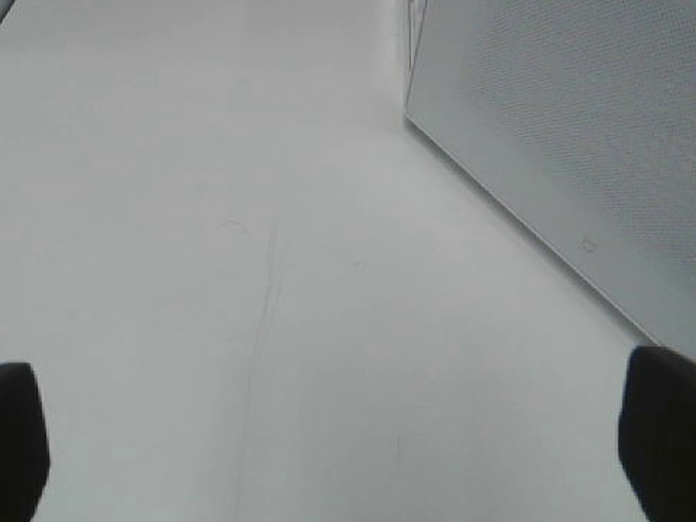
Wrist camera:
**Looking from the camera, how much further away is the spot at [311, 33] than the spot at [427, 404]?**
214mm

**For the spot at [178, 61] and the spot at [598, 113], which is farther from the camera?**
the spot at [178, 61]

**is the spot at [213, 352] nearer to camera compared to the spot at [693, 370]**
nope

